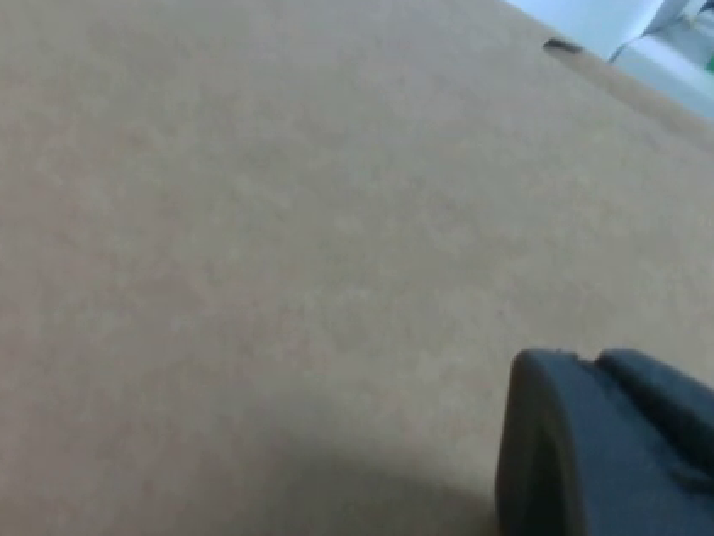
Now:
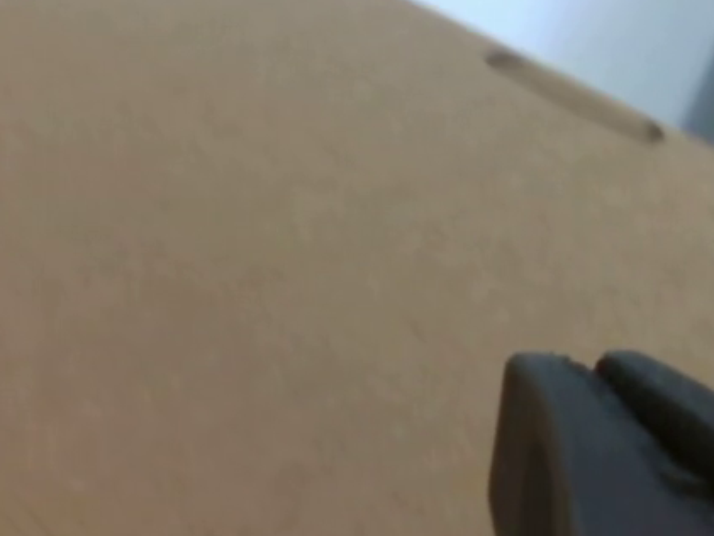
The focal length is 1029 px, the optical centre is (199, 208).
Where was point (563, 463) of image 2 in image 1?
on the gripper
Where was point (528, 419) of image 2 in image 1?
on the gripper
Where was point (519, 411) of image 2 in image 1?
on the gripper
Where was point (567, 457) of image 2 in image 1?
on the gripper
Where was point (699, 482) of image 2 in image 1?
on the gripper
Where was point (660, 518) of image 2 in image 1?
on the gripper
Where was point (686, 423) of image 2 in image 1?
on the gripper
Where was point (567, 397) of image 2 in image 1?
on the gripper
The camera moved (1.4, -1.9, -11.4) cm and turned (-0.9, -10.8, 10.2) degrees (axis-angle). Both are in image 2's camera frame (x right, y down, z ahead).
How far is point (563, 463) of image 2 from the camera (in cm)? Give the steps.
Match in image 1: it moves with the camera, so can't triangulate
Estimated depth ~ 9.0 cm
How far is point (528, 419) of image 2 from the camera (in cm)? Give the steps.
Match in image 1: it moves with the camera, so can't triangulate
Estimated depth ~ 10.5 cm
